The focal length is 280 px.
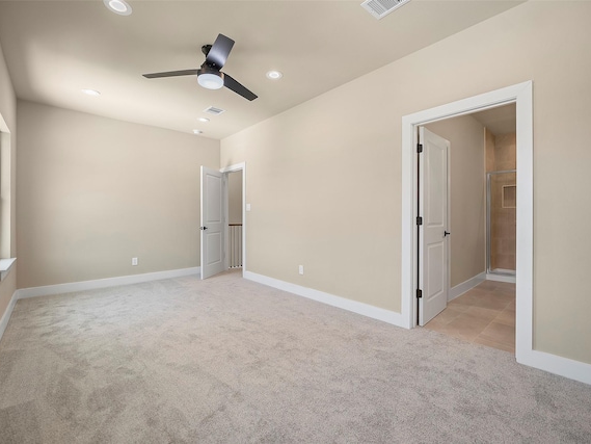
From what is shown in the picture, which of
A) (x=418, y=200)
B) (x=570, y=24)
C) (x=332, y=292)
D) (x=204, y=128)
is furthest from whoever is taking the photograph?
(x=204, y=128)

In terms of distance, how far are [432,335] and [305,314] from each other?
133 cm

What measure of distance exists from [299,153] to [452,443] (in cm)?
351

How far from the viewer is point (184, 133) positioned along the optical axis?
18.0 ft

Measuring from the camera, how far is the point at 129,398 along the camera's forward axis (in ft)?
5.70

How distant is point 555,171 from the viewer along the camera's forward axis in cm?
205

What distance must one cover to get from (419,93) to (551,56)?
3.18 ft

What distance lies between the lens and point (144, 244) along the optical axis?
5.03 meters

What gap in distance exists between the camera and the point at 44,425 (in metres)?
1.51

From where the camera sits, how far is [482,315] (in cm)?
323

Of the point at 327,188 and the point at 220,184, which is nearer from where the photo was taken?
the point at 327,188

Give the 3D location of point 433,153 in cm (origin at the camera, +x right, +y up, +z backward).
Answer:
(156, 77, -315)

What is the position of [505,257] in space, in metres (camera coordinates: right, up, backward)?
(3.92, -0.66, -5.22)

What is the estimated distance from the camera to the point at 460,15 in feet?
7.43

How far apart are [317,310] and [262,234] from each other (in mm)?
1852

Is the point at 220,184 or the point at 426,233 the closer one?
the point at 426,233

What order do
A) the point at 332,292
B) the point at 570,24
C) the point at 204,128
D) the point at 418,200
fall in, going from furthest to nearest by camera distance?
1. the point at 204,128
2. the point at 332,292
3. the point at 418,200
4. the point at 570,24

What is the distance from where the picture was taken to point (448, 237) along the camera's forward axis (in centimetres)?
355

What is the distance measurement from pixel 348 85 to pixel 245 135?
241 centimetres

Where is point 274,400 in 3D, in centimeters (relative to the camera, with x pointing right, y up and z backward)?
(-13, -111, -173)

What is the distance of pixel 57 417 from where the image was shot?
158 centimetres

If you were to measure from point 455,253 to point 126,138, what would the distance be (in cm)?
564

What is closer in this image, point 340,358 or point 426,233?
point 340,358
